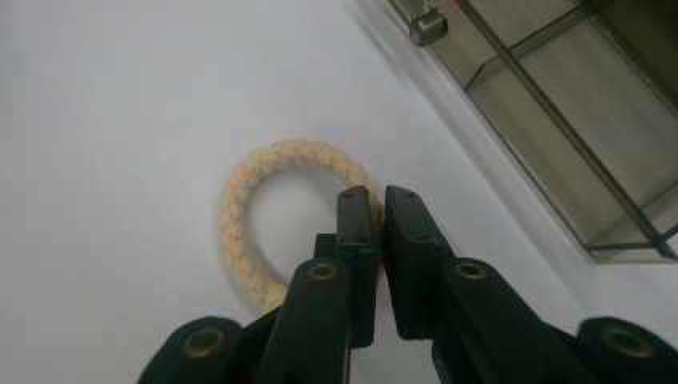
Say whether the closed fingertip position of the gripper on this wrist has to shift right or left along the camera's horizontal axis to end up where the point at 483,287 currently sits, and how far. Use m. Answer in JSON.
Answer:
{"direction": "right", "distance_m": 0.016}

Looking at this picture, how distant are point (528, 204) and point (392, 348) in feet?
0.233

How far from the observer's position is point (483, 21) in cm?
10.5

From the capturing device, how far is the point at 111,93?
0.130m

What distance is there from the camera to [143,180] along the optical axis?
0.402ft

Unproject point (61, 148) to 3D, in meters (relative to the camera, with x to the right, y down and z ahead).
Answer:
(-0.099, -0.016, 0.124)

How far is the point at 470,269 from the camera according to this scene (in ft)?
0.216

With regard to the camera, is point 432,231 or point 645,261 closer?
point 432,231

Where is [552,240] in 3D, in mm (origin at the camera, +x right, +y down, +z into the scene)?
(77, 18, 124)

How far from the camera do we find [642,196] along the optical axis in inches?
4.95

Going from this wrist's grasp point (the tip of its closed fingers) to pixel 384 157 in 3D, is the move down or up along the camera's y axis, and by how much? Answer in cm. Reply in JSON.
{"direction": "up", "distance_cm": 1.9}

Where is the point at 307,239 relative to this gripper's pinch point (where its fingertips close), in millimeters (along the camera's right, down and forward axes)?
(-19, 10, 8)

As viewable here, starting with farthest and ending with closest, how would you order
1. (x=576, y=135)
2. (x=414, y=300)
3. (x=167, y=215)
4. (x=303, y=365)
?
(x=167, y=215) → (x=576, y=135) → (x=414, y=300) → (x=303, y=365)

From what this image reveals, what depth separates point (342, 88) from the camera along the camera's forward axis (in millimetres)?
135

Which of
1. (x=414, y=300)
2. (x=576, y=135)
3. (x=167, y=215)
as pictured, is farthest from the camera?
(x=167, y=215)

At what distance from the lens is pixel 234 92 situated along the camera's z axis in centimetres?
13.2

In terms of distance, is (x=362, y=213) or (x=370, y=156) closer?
(x=362, y=213)

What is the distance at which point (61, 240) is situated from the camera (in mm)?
116

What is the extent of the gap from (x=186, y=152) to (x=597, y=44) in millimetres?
166

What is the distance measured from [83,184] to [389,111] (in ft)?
0.371

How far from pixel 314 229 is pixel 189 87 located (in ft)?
0.238

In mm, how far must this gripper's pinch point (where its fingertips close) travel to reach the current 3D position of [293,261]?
30

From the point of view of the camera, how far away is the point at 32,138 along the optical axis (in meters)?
0.124

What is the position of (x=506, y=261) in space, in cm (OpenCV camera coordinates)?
(5.9, 2.5, 12.2)

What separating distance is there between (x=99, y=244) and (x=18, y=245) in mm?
26

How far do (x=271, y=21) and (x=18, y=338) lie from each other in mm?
140

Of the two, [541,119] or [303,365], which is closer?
[303,365]
